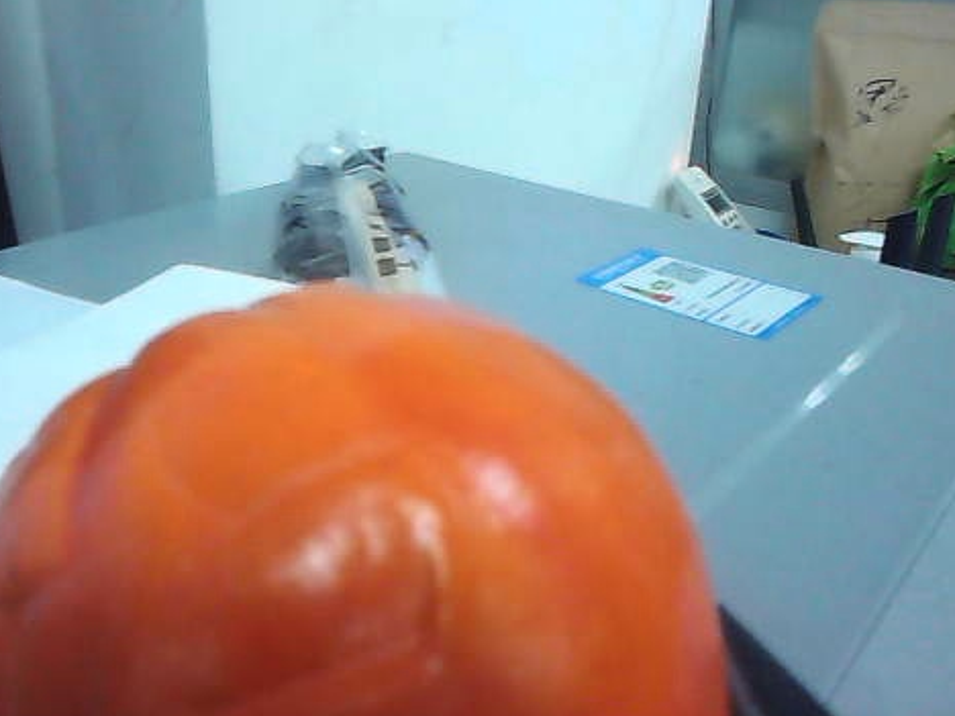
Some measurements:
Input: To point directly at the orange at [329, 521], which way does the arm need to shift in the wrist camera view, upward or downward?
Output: up
